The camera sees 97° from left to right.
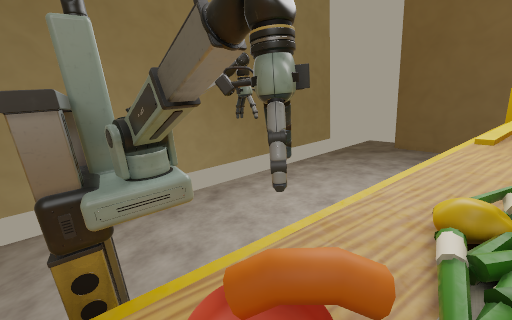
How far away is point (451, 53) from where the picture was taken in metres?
3.950

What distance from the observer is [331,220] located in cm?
80.8

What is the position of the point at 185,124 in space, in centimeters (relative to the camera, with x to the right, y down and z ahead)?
(-135.9, -68.5, 439.8)

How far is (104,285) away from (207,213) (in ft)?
7.058

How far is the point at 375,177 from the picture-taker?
3479mm

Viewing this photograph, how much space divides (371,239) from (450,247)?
198mm

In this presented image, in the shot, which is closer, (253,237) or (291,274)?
(291,274)

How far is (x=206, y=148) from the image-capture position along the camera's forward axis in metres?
4.714

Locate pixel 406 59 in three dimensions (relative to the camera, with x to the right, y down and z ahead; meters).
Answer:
(2.988, -1.996, 4.529)

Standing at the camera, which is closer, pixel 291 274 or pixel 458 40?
pixel 291 274

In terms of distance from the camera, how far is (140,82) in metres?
3.869

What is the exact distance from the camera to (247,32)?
0.335 m

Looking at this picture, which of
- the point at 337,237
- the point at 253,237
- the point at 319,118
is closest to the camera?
the point at 337,237

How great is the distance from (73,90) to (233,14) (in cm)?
66.9

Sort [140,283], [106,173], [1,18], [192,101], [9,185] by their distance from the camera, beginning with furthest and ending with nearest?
[9,185] > [1,18] > [140,283] > [106,173] > [192,101]

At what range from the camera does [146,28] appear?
3788 millimetres

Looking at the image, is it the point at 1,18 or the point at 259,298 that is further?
the point at 1,18

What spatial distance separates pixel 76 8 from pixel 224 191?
2.930m

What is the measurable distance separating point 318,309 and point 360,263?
0.133 m

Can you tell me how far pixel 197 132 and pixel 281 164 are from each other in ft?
14.736

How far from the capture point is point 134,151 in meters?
0.683

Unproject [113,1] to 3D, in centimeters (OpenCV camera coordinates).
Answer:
(-218.3, -242.8, 349.4)

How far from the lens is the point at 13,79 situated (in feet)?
10.017
